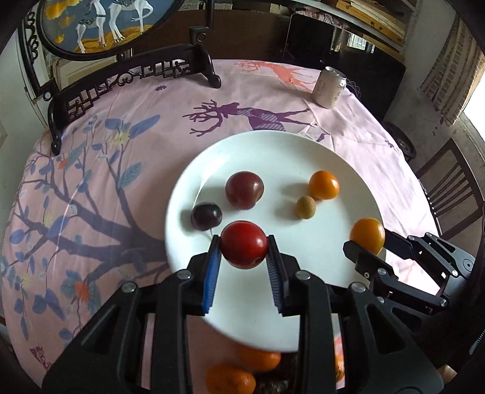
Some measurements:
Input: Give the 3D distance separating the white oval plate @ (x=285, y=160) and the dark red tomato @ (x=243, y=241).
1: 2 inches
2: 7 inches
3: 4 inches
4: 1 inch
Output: 2
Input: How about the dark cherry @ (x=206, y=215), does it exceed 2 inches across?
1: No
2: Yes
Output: 1
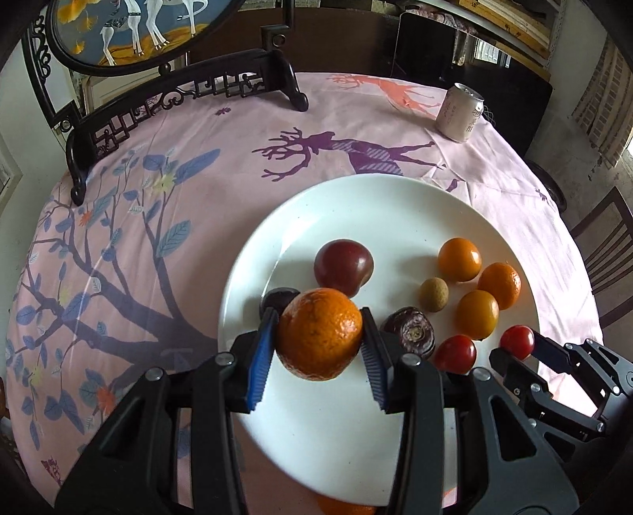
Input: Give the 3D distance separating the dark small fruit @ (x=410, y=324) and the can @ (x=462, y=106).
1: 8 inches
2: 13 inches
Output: 2
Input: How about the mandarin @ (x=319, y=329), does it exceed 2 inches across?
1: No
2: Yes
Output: 1
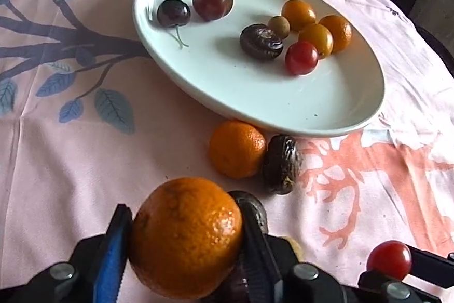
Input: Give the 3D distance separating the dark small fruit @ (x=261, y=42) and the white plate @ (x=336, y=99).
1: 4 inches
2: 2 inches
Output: 1
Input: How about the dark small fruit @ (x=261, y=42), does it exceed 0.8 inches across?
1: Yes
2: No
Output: 1
